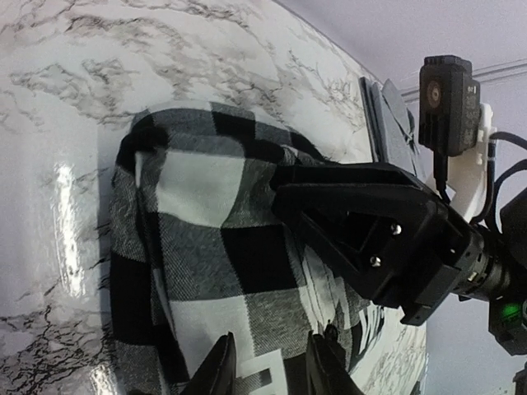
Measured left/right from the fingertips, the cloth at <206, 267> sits 29 millimetres to the left.
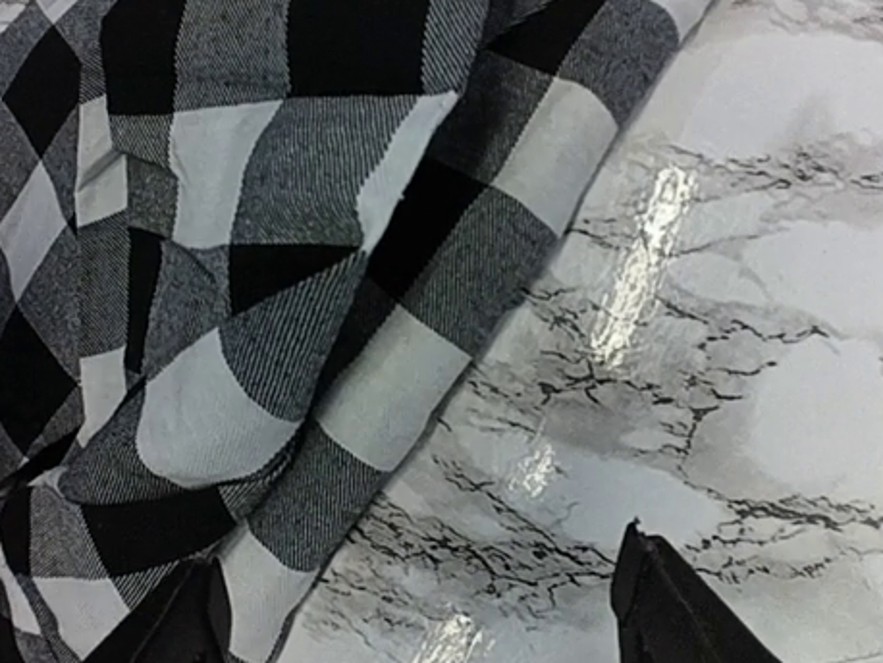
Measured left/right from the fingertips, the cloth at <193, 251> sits 53 millimetres to the left.
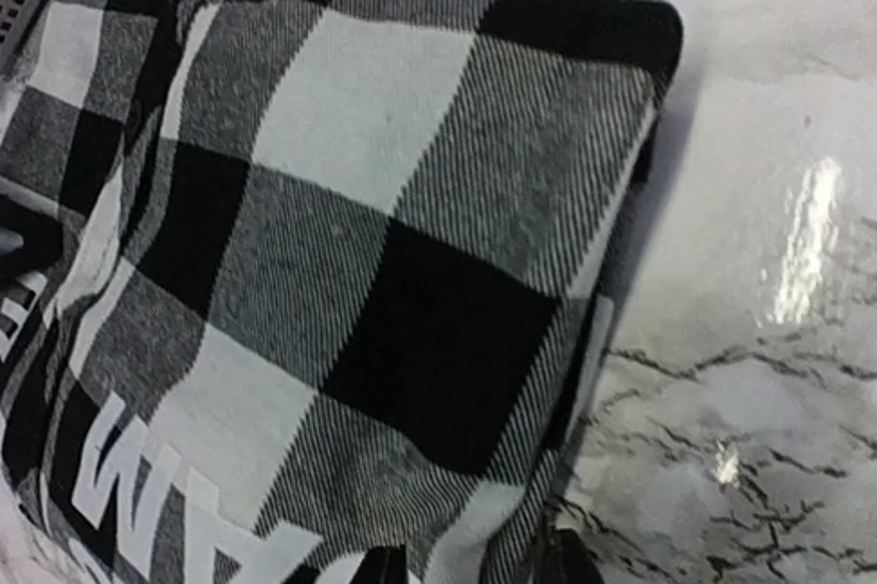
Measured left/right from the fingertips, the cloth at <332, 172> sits 25 millimetres to the left.
